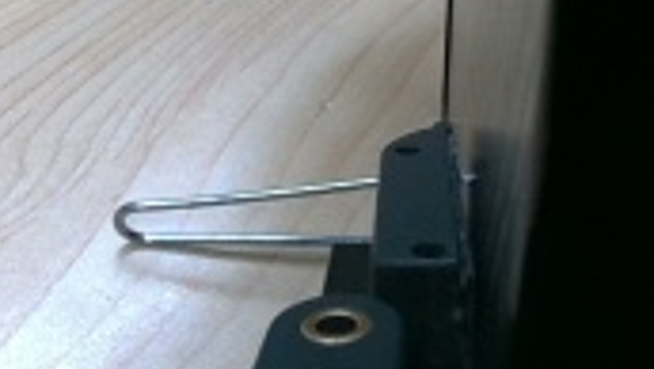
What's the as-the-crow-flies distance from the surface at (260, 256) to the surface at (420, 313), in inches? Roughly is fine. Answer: 5 in
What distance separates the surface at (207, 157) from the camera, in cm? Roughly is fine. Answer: 22 cm
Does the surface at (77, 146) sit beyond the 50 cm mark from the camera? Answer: no
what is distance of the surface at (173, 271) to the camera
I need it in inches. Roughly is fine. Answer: 8 in
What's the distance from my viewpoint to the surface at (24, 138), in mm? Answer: 214 mm
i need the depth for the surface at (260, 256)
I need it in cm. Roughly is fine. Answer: 20 cm
